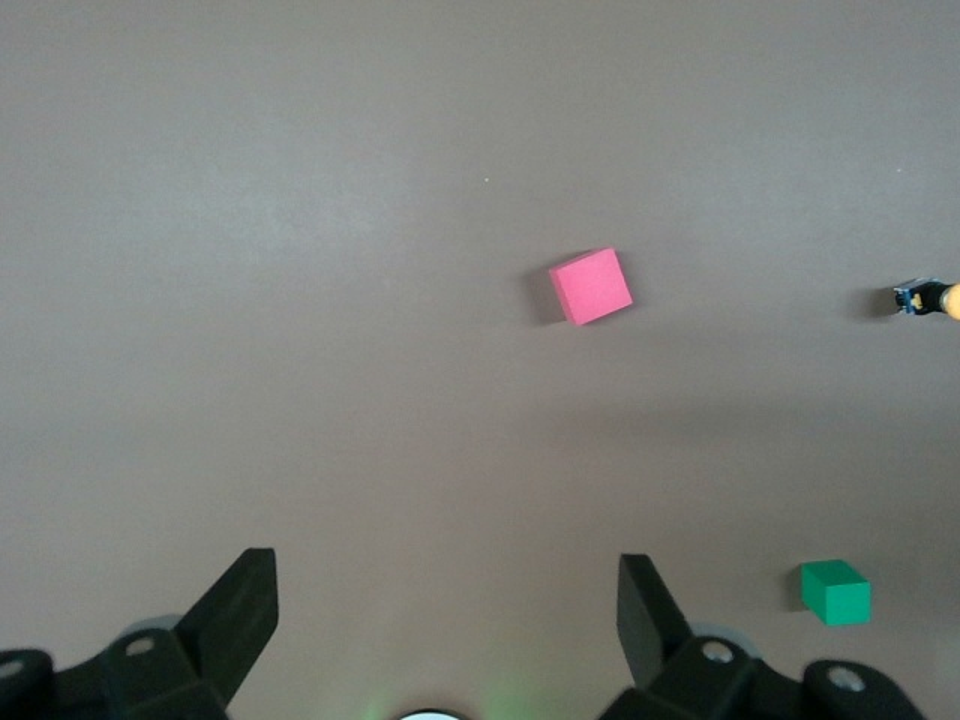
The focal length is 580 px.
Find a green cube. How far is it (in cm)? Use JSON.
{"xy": [834, 588], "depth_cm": 64.0}
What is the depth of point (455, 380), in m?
0.642
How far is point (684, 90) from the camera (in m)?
0.589
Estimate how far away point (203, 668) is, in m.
0.115
